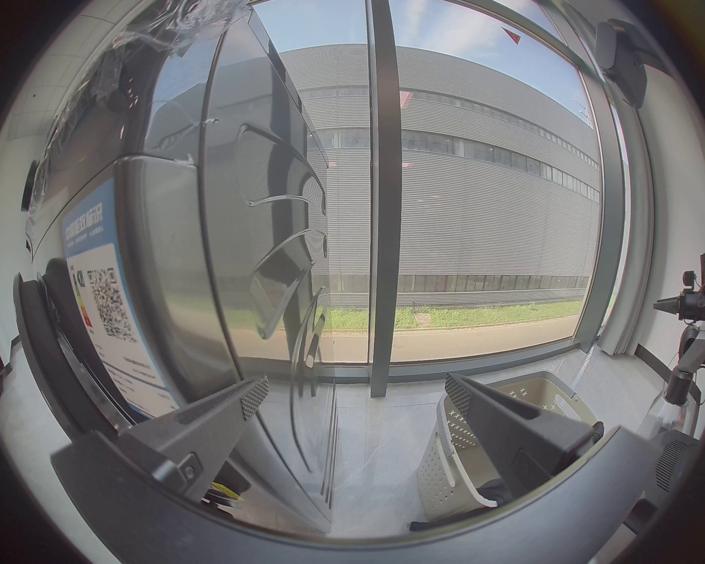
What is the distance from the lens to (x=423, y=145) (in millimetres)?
610

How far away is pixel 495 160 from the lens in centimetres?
60.4

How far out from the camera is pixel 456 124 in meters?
0.57

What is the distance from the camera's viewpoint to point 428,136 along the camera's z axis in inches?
23.28

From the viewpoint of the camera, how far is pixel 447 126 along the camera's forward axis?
57.5cm
